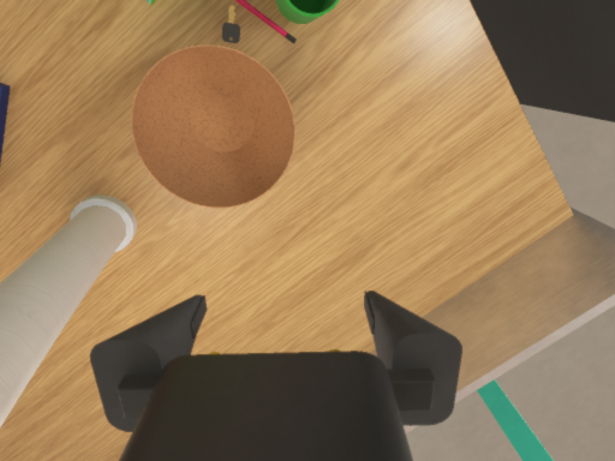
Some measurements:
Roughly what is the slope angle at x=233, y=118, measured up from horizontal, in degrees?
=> 0
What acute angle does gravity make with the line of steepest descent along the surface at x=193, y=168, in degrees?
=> 34
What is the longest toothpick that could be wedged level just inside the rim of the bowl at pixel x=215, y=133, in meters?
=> 0.188
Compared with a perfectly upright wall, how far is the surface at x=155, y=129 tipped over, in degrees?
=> 27
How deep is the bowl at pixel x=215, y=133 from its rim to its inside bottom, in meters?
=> 0.098
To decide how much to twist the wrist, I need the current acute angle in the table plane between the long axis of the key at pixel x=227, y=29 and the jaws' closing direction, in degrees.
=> 81
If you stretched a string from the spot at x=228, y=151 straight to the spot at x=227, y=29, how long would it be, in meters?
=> 0.160
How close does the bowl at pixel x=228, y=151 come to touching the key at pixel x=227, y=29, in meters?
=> 0.043
